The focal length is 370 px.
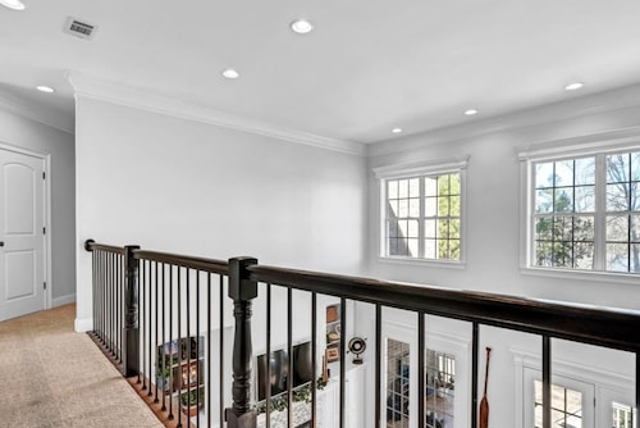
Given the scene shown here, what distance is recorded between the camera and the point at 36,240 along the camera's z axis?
4585 millimetres

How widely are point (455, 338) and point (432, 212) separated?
1.93m

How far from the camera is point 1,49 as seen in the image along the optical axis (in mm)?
3118

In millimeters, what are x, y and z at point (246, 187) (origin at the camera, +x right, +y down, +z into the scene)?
(-975, -344, 4922)

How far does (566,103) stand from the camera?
4234mm

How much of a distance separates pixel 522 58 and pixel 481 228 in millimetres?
2431

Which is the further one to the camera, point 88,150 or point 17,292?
point 17,292

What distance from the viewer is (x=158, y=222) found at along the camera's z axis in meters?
4.09

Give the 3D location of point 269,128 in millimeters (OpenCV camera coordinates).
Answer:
(-701, -1184, 5188)

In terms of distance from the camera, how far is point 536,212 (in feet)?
15.0

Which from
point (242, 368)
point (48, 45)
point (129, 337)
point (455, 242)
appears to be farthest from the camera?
point (455, 242)

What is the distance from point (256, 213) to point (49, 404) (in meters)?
3.21

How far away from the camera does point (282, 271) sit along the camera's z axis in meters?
1.22

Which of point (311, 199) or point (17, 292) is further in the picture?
point (311, 199)

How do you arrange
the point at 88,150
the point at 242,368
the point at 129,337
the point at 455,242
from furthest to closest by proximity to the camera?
the point at 455,242 → the point at 88,150 → the point at 129,337 → the point at 242,368

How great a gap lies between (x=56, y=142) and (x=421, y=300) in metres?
5.60

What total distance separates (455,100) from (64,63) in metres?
3.96

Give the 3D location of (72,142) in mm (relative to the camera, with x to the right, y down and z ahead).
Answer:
(-3409, -973, 5170)

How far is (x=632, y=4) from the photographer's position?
2.41 m

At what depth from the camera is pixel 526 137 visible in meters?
4.61

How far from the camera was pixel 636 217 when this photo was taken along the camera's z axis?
152 inches

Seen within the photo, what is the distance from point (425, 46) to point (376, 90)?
1.00 metres

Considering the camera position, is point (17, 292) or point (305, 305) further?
point (305, 305)
